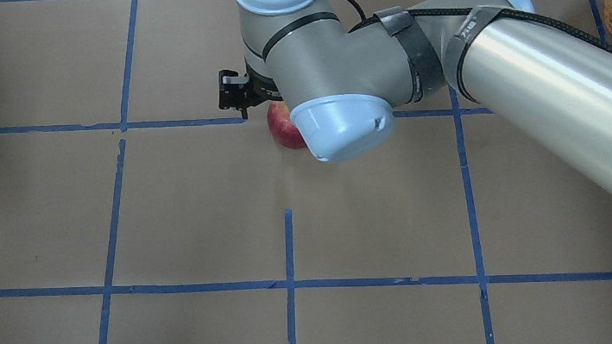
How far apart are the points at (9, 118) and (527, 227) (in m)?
0.757
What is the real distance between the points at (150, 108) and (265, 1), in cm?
45.5
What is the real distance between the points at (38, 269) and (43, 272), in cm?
0.9
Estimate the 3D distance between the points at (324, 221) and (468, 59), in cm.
40.6
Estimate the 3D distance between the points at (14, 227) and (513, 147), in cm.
70.4
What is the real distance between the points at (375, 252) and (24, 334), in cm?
46.7
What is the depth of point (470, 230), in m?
0.801
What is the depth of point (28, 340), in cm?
77.4
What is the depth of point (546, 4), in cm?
94.1
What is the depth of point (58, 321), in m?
0.779
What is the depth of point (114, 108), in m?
0.907
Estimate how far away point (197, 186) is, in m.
0.848
